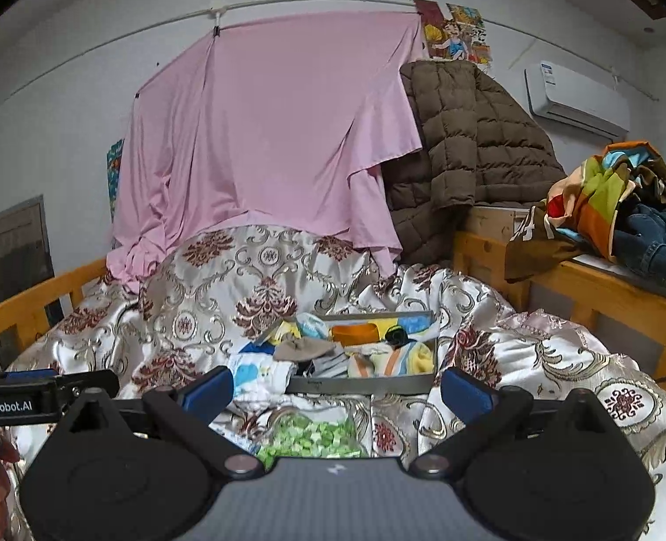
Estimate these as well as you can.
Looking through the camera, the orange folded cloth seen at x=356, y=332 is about 64 cm away.
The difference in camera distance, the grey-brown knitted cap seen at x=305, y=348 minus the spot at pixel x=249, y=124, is -61 cm.
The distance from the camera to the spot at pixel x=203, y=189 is 122 cm.
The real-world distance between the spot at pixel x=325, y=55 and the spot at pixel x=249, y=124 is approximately 44 cm.
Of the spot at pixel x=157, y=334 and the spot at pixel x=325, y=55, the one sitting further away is the spot at pixel x=325, y=55.
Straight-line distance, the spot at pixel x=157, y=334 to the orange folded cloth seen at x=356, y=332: 46 cm.
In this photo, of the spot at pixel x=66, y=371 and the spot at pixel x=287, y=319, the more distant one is the spot at pixel x=287, y=319.
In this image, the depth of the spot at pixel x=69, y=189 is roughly 120 cm.
